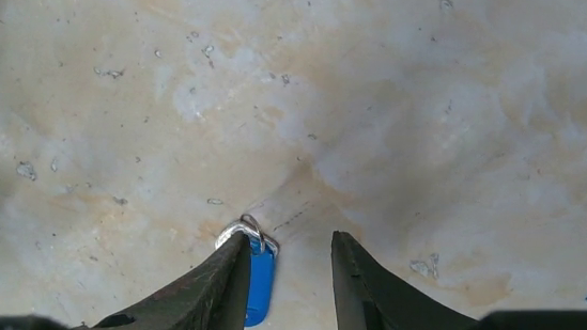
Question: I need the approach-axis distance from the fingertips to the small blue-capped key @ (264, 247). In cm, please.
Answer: 1.0 cm

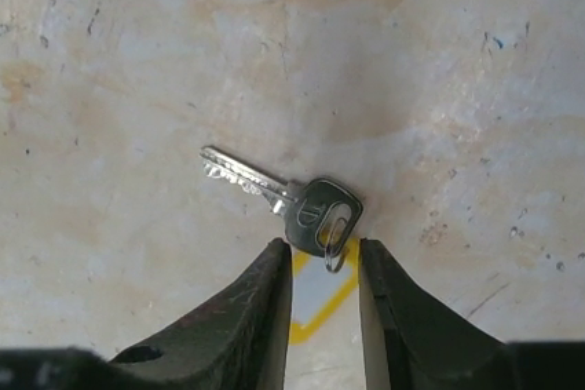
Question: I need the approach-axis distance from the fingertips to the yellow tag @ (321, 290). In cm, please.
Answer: 0.7 cm

